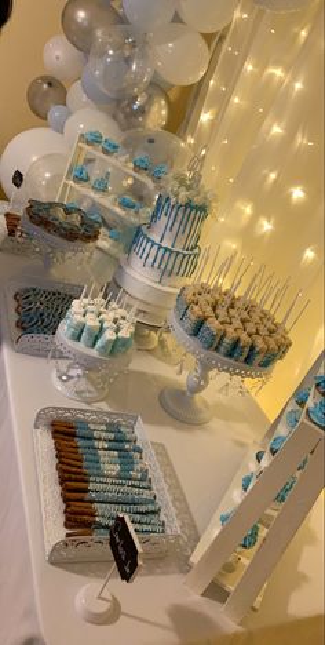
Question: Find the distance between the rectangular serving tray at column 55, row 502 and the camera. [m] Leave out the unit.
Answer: 1.944

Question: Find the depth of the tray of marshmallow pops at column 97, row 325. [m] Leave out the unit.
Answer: 2.181

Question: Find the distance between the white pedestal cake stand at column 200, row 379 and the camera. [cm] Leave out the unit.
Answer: 237.6

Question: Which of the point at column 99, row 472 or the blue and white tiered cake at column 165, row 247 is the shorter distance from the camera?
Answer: point at column 99, row 472

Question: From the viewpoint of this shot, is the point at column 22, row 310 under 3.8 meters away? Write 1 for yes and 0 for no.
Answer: 1

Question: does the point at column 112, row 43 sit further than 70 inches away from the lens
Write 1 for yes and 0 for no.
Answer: 1

